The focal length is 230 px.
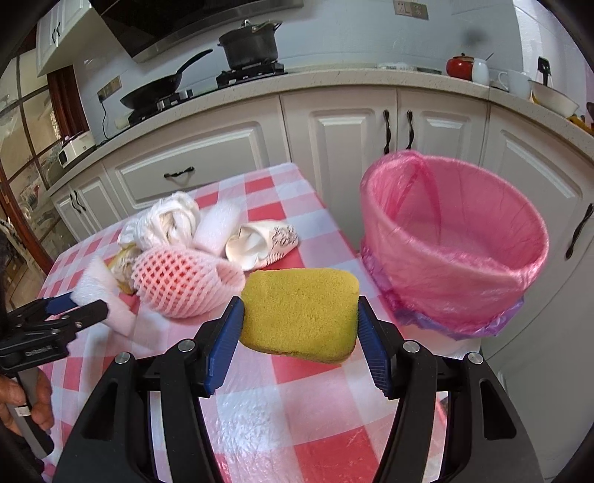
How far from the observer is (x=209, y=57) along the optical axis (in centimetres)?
78.9

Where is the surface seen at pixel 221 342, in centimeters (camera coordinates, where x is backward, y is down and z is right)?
(-8.2, 3.9, -3.1)

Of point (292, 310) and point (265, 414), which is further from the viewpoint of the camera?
point (265, 414)

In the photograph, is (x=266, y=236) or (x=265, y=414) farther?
(x=266, y=236)

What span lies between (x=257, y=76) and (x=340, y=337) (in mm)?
790

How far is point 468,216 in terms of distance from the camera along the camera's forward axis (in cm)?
29.6

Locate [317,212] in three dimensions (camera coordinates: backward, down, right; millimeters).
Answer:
(-339, -49, 29)

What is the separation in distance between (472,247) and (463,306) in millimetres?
222

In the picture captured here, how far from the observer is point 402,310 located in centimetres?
20.4

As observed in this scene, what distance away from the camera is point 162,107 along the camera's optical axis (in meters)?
0.562

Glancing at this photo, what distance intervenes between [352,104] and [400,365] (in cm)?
57.6

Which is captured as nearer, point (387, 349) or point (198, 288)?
point (387, 349)

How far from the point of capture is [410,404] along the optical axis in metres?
0.048

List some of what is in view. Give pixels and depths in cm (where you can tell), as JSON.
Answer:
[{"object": "bin", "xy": [457, 245]}, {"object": "crushed paper cup", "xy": [259, 242], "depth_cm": 24.1}, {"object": "yellow sponge", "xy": [300, 312], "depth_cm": 11.2}]

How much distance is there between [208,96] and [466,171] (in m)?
0.582

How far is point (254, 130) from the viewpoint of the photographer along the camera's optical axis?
0.549 m

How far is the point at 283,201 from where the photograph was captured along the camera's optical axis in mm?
376

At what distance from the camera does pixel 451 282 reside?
15.0 centimetres
